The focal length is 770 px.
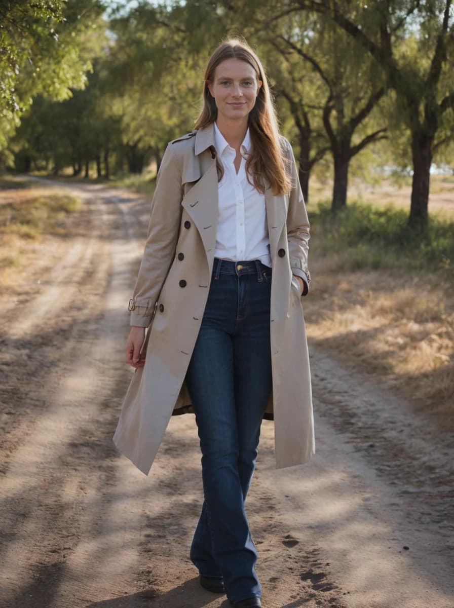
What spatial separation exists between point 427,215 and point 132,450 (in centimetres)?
1343

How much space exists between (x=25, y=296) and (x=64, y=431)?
6.14 meters

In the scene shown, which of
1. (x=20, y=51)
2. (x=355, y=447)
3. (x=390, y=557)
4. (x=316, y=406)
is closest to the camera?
(x=390, y=557)

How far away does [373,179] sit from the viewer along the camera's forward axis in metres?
28.5

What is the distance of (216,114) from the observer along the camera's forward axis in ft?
9.95

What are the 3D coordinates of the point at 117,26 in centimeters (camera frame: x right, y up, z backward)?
(-252, 639, -1775)

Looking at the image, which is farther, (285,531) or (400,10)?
(400,10)

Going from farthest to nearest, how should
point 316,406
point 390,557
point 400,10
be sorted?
point 400,10 → point 316,406 → point 390,557

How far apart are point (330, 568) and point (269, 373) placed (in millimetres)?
1043

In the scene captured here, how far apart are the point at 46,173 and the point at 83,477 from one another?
2565 inches

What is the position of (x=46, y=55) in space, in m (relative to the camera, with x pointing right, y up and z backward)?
(-2.67, 3.68, -11.42)

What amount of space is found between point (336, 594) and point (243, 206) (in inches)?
63.4

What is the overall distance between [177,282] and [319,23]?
13183 millimetres

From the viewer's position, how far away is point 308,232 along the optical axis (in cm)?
321

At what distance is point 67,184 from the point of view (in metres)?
48.2

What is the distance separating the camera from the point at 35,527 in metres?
3.75

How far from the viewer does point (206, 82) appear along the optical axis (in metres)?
3.00

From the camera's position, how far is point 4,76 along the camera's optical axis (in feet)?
28.6

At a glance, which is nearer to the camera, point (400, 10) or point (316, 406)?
point (316, 406)

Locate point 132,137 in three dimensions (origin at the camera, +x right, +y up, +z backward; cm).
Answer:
(-454, 802, -3706)

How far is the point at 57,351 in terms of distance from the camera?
25.5 feet

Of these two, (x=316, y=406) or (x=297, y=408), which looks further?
(x=316, y=406)

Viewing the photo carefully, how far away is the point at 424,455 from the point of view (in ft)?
16.6
